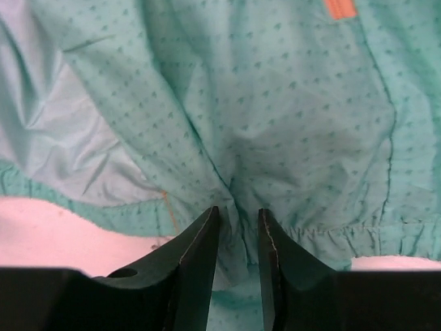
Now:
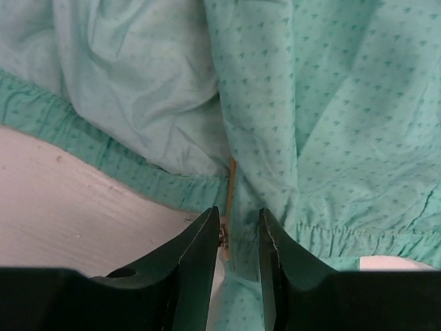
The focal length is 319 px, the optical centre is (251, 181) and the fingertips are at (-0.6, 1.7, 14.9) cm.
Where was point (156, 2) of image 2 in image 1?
[61, 73]
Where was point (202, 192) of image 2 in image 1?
[139, 218]
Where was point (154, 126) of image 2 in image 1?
[90, 167]
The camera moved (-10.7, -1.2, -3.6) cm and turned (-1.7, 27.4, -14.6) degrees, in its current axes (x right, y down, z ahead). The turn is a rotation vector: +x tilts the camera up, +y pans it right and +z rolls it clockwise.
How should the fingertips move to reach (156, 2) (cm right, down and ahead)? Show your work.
Same point in image 1: (61, 73)
Lens distortion: small
Without the rotation = (61, 73) rotated by (1.7, -27.4, 14.6) degrees = (-197, -102)
Disparity in x = -197 − 156 = -353 px
Pixels from centre = -197 − 251 = -448 px
Depth = (focal length × move right − pixels from centre × move ahead) / disparity = (319 × (-10.7) − (-448) × (-3.6)) / (-353) = (-3413.3 − 1612.8) / (-353) = -5026.1 / (-353) = 14.2 cm
Right of the camera = (x − centre x) × depth / focal length = (156 − 251) × 14.2 / 319 = -4.2 cm
Down from the camera = (y − centre y) × depth / focal length = (2 − 181) × 14.2 / 319 = -8.0 cm
From the fingertips = (right, down, depth) − fingertips = (-4.2, -8.0, 14.2) − (-0.6, 1.7, 14.9) = (-3.6, -9.7, -0.7) cm
Between the fingers? no
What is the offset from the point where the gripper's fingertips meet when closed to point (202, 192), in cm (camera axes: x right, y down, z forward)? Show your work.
Same point in image 1: (139, 218)
Lens distortion: small
Without the rotation = (139, 218) rotated by (1.7, -27.4, 14.6) degrees = (-94, 155)
Disparity in x = -94 − 202 = -296 px
Pixels from centre = -94 − 251 = -345 px
Depth = (focal length × move right − pixels from centre × move ahead) / disparity = (319 × (-10.7) − (-345) × (-3.6)) / (-296) = (-3413.3 − 1242) / (-296) = -4655.3 / (-296) = 15.7 cm
Right of the camera = (x − centre x) × depth / focal length = (202 − 251) × 15.7 / 319 = -2.4 cm
Down from the camera = (y − centre y) × depth / focal length = (192 − 181) × 15.7 / 319 = 0.5 cm
From the fingertips = (right, down, depth) − fingertips = (-2.4, 0.5, 15.7) − (-0.6, 1.7, 14.9) = (-1.8, -1.2, 0.8) cm
Between the fingers? maybe
